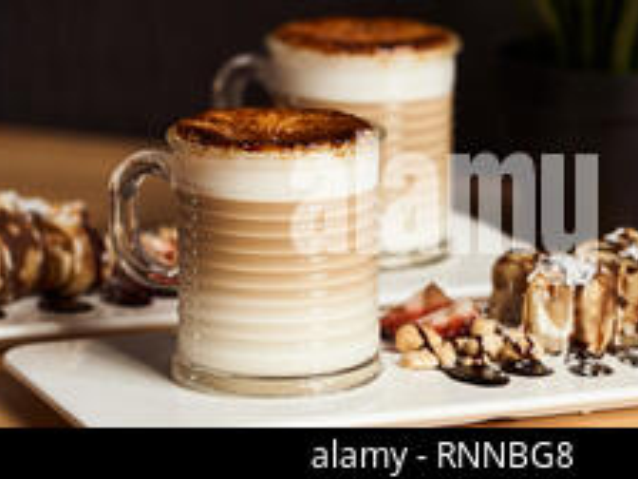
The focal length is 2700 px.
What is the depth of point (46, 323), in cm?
112.1
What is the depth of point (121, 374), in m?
1.061
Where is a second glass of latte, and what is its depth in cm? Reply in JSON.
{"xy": [377, 95], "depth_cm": 120.4}
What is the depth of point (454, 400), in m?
1.035
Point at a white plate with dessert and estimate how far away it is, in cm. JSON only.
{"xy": [502, 346], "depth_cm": 108.1}
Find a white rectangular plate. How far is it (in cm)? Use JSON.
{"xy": [397, 389], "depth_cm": 105.0}
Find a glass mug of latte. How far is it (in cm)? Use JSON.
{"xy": [266, 249], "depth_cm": 102.0}
